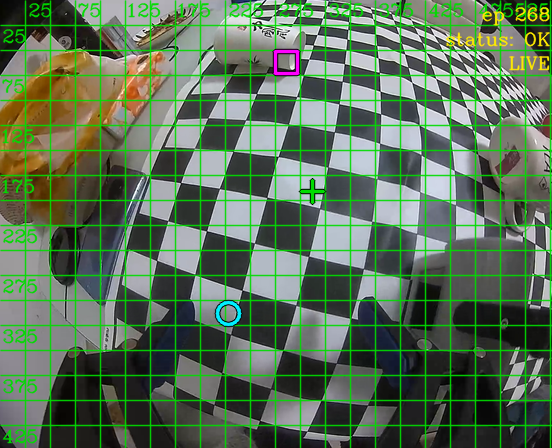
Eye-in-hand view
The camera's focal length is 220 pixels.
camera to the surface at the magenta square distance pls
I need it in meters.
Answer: 0.196
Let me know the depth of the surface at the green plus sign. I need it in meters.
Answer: 0.182
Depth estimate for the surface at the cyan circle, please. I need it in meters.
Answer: 0.168
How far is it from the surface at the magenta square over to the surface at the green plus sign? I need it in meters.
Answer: 0.154
